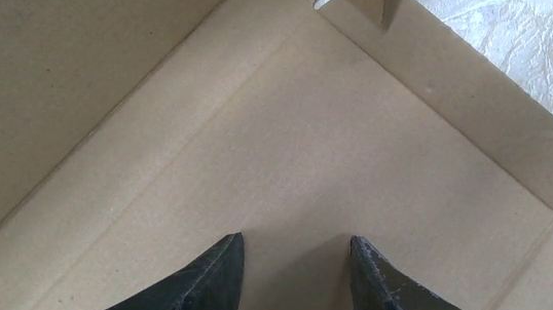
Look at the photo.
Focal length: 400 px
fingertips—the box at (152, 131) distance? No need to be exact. 7 cm
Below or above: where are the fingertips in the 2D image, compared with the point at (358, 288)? above
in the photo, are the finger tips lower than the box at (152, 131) yes
